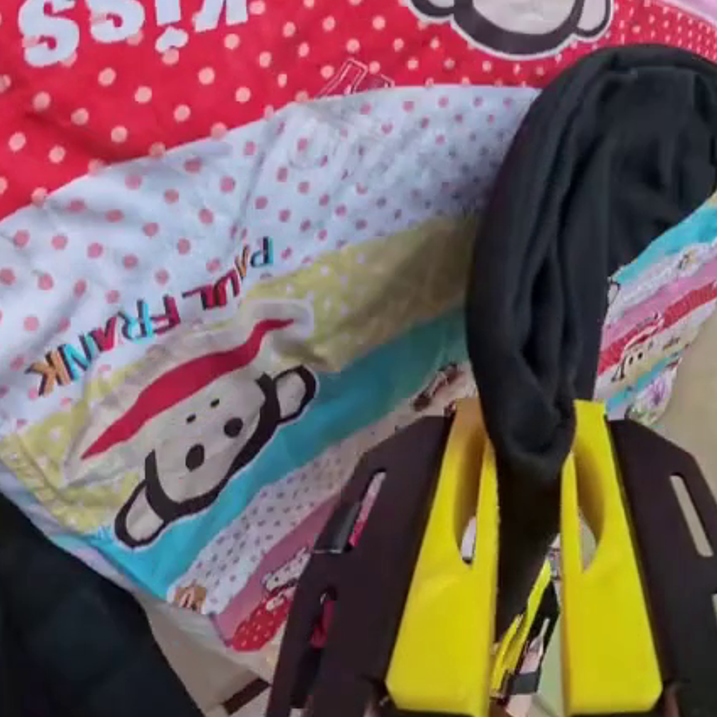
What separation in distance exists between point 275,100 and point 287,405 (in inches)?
12.11

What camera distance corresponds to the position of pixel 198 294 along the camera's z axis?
372 millimetres

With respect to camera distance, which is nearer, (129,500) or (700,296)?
(129,500)

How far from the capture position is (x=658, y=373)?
1.667 meters

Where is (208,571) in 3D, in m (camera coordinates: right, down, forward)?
(-0.199, 0.246, 0.554)

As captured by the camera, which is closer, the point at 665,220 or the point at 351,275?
the point at 351,275

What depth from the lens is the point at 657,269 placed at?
97.8 cm

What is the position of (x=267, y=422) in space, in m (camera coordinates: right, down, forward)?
(-0.099, 0.065, 0.518)

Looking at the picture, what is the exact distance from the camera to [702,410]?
1.769 meters

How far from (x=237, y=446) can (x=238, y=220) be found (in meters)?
0.240

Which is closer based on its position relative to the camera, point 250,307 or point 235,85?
point 235,85

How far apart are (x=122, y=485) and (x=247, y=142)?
0.289 meters

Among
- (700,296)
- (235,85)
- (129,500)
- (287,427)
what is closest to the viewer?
(235,85)

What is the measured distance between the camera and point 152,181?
0.299 metres

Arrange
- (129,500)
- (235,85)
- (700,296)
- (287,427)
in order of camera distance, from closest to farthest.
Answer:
(235,85)
(129,500)
(287,427)
(700,296)

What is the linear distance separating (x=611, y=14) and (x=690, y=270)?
1.019 metres

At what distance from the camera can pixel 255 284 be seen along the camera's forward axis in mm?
406

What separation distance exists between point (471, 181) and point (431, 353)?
24.4cm

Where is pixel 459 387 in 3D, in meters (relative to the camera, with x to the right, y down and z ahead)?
(0.160, 0.045, 0.754)

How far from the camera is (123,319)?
1.108ft

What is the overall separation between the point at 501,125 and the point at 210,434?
40.8cm

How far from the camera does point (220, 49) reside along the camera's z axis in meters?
0.272

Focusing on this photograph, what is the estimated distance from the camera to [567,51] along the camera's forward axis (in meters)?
0.406
